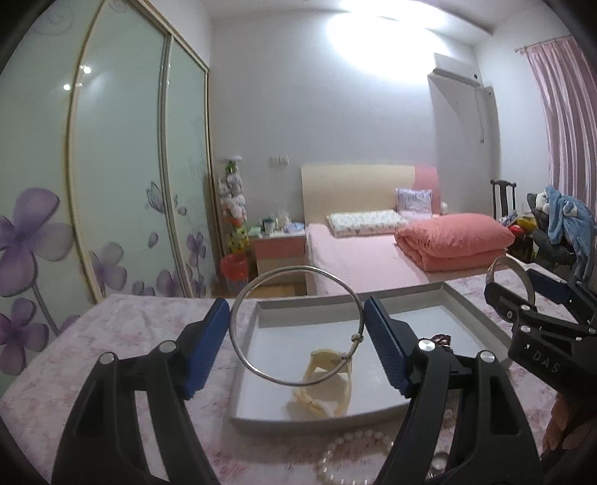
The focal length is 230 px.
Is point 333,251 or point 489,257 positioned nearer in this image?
point 489,257

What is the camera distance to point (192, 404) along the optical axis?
185 millimetres

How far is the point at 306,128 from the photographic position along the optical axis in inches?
79.34

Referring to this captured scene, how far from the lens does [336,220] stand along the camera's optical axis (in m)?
1.920

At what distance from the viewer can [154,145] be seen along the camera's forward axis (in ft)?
3.743

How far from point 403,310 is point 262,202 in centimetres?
200.2

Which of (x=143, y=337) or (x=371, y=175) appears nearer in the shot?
(x=143, y=337)

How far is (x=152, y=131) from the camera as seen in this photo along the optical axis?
3.616ft

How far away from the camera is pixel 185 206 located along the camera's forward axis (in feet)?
5.121

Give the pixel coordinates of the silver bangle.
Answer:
(239,336)

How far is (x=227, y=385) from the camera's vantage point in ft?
0.717

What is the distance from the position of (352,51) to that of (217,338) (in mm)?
2749

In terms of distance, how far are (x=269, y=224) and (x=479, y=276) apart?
178.0 cm

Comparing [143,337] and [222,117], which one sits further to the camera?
[222,117]

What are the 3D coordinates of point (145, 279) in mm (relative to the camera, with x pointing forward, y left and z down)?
(1052, 844, 202)

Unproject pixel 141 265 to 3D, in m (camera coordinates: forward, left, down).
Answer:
(1.029, 0.851, 0.118)

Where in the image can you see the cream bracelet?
[325, 388]

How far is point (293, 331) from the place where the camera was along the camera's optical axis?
31.5 cm

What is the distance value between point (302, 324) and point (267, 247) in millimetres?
1646

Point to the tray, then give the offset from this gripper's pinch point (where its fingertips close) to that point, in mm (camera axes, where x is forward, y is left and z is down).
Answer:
(474, 317), offset (119, -259, 74)

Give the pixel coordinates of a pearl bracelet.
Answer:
(347, 448)
